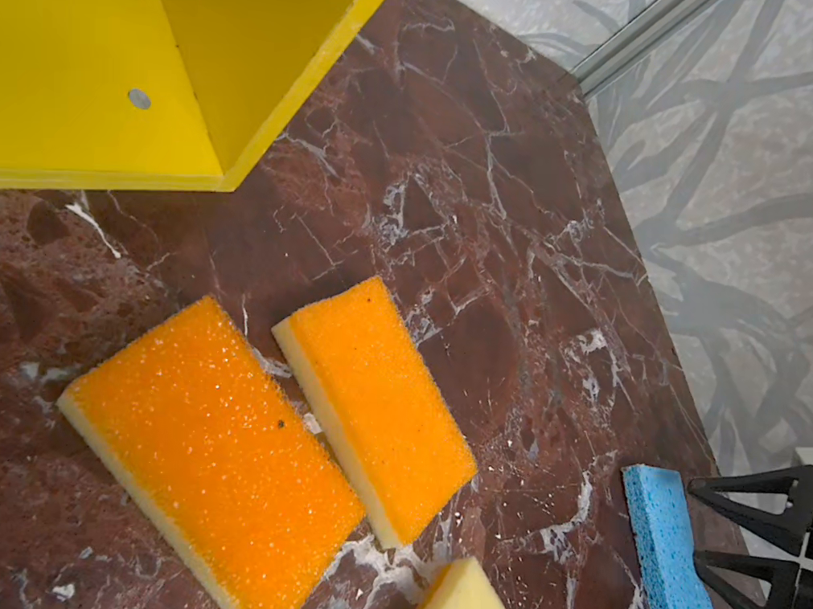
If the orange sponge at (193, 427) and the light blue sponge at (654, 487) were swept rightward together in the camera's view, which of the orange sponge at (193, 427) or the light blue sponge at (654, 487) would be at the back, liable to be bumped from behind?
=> the orange sponge
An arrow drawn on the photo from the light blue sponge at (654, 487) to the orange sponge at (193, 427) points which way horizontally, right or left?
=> left
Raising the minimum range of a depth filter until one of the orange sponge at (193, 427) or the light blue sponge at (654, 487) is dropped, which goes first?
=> the orange sponge
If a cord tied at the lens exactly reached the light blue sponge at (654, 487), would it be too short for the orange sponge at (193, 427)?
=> no
